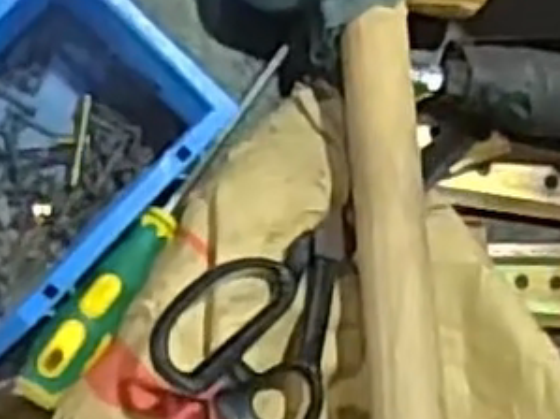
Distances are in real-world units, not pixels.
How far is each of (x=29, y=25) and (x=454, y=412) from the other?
29.1 cm

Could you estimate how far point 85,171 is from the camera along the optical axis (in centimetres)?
62.0

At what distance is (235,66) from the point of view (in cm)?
65.7

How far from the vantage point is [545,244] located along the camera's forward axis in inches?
26.63

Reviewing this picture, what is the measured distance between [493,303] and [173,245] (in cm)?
15.4

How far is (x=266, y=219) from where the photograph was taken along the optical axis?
573mm

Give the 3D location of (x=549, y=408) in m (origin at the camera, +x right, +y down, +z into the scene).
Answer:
(0.123, 0.091, 0.567)

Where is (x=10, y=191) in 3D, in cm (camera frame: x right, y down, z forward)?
(-14.0, -0.9, 62.0)

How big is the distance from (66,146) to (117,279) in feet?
0.298

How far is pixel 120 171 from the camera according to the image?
2.029ft

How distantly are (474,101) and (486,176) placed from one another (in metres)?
0.073

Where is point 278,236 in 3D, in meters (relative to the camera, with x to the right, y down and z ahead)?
(-0.001, 0.013, 0.574)

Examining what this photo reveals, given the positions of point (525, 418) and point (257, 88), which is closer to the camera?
point (525, 418)

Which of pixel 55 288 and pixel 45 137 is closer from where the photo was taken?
pixel 55 288

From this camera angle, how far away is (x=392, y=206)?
1.776 ft

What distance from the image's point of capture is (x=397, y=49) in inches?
22.94

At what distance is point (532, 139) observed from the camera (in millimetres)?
652

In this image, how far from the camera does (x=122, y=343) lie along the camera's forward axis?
1.851 ft

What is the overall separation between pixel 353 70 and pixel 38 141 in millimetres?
170

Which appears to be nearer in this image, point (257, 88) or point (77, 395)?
point (77, 395)

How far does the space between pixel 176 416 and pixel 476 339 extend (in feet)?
0.486
